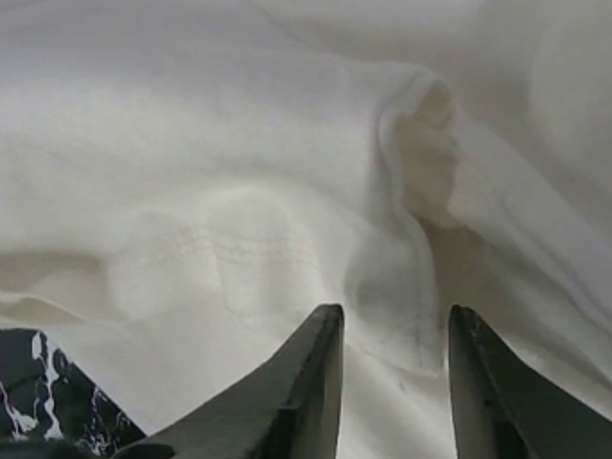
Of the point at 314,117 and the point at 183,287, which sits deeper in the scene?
The point at 183,287.

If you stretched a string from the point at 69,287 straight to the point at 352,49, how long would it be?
11.2 cm.

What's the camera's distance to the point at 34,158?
17.4 cm.

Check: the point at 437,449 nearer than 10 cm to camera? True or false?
False.

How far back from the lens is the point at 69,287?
21.0 cm.

